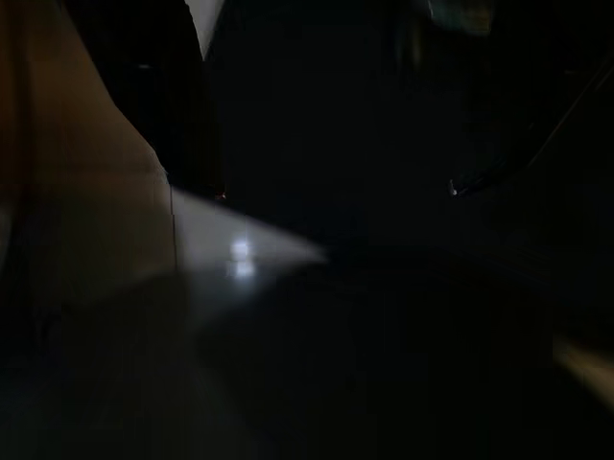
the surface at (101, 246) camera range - 841 mm
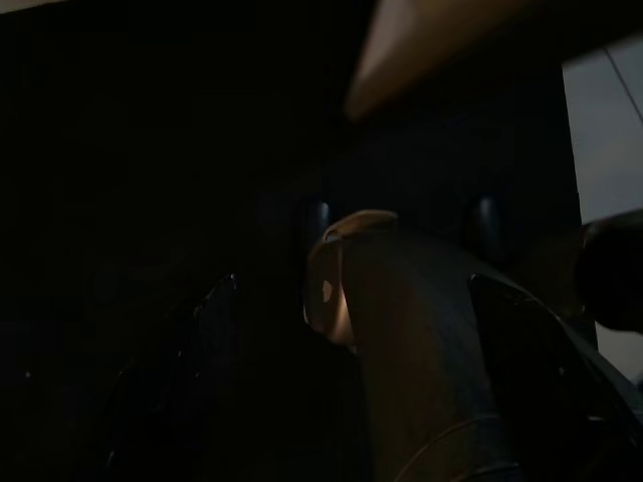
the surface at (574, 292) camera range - 333 mm
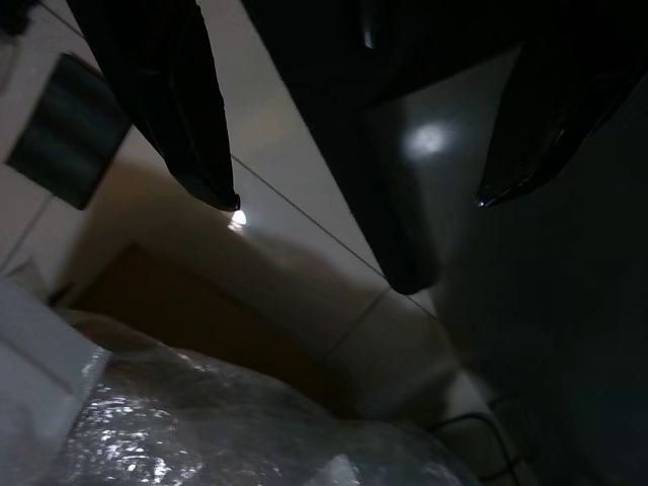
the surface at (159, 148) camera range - 79 mm
